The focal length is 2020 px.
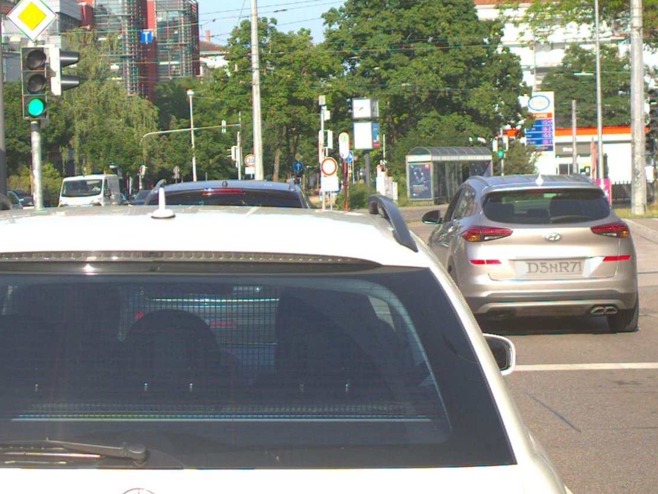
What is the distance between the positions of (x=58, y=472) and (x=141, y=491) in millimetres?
168

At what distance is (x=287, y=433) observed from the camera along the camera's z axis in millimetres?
3532

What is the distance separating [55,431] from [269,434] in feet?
1.25

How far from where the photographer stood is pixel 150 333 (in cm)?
381

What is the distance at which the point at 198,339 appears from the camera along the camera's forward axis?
147 inches

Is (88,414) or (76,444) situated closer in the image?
(76,444)

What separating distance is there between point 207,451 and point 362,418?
32cm

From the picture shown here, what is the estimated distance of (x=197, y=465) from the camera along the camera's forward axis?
349cm

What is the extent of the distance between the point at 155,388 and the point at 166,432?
202mm

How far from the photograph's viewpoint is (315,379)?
3.70m

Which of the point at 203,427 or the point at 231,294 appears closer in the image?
the point at 203,427

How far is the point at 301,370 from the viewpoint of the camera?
3.62 metres

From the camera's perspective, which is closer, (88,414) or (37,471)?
(37,471)

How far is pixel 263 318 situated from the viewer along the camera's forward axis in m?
3.87

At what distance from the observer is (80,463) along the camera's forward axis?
3.45 metres

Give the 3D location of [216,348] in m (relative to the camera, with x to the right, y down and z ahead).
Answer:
(-0.22, 0.19, 3.85)

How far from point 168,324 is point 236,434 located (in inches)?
11.7

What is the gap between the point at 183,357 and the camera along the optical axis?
388cm

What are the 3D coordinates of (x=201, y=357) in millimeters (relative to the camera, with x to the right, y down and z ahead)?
(-240, 206, 3801)

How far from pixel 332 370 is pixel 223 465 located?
273 mm

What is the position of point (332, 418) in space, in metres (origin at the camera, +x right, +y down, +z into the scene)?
(0.01, 0.31, 3.68)
